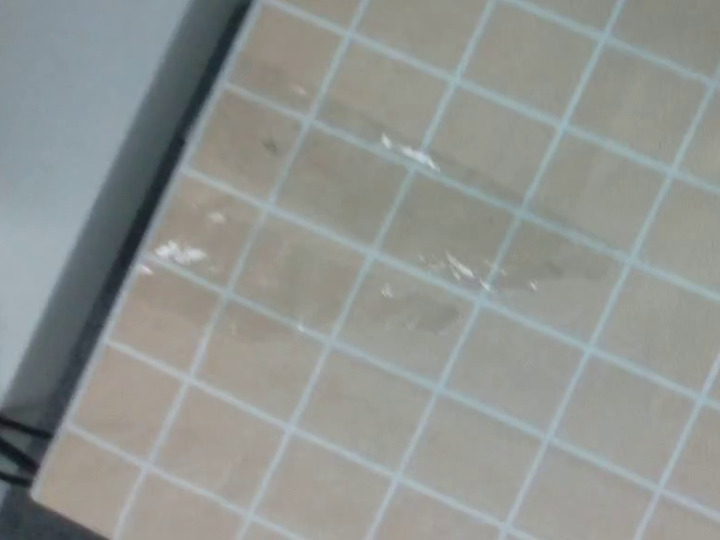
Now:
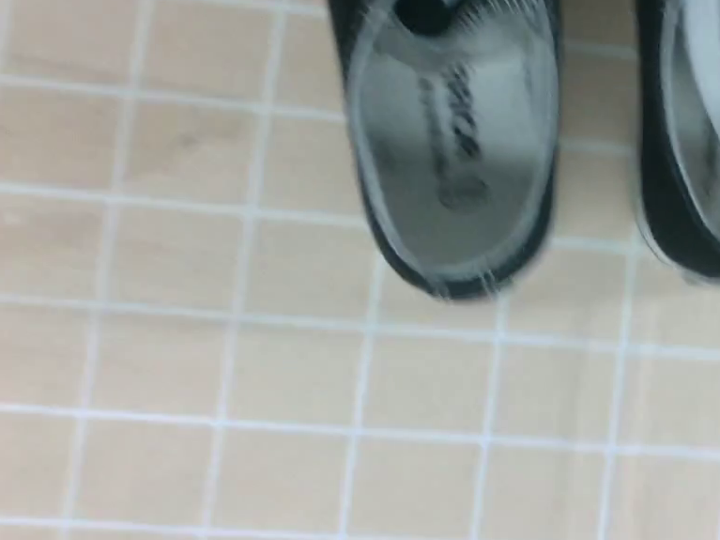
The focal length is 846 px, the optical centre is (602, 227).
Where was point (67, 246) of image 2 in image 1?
[433, 330]
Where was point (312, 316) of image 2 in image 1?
[616, 462]
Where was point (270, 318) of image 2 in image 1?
[580, 451]
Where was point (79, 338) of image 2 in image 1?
[419, 412]
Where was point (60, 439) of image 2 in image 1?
[379, 492]
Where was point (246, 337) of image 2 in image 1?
[555, 460]
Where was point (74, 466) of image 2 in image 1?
[383, 520]
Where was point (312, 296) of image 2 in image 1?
[622, 443]
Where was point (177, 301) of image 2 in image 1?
[508, 409]
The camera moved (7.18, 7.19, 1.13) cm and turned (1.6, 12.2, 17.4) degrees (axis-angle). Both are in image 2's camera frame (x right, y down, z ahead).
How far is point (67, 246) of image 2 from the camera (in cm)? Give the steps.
In image 1: (433, 330)
Lens distortion: small
Corrected for the turn = (433, 330) rotated by (-1.6, -12.2, -17.4) degrees = (282, 439)
Parallax in x = 282 - 67 = 215 px
Pixels from centre = 282 - 602 = -320 px
Depth = (focal length × move right - pixels from centre × move ahead) / parallax = (846 × 7.18 - (-320) × 1.13) / 215 = (6074.28 - (-361.6)) / 215 = 6435.88 / 215 = 29.9 cm
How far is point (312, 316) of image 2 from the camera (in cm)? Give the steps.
In image 1: (616, 462)
Lens distortion: small
Corrected for the turn = (616, 462) rotated by (-1.6, -12.2, -17.4) degrees = (511, 502)
Parallax in x = 511 - 312 = 199 px
Pixels from centre = 511 - 602 = -91 px
Depth = (focal length × move right - pixels from centre × move ahead) / parallax = (846 × 7.18 - (-91) × 1.13) / 199 = (6074.28 - (-102.83)) / 199 = 6177.11 / 199 = 31.0 cm
